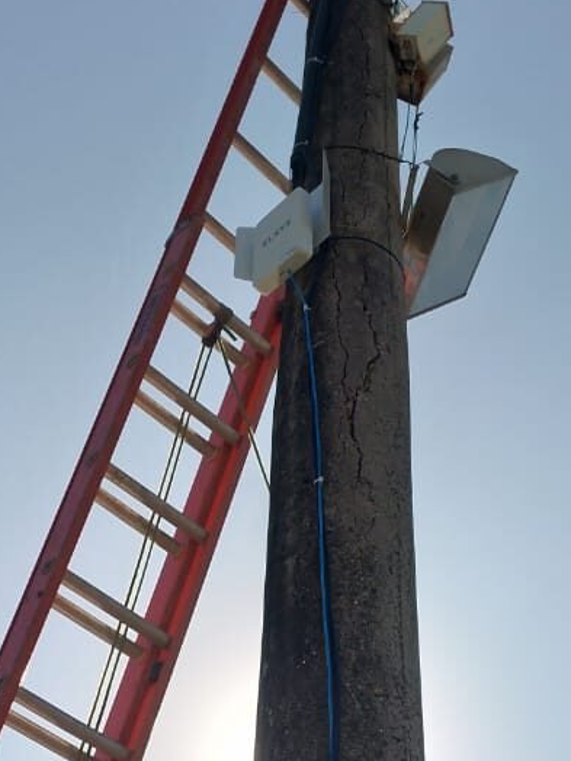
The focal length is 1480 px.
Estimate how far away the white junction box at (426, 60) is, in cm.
457.4
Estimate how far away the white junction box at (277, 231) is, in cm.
364.5
